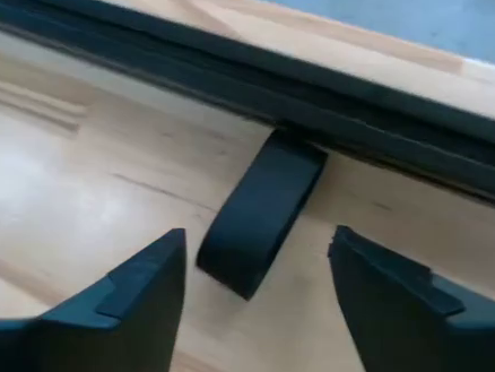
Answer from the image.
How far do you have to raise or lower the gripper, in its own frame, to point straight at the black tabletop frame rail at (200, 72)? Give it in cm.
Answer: 4.6 centimetres up
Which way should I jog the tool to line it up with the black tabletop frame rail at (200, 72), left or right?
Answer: Left
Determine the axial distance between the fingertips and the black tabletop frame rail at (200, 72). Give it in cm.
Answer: 2.9 centimetres
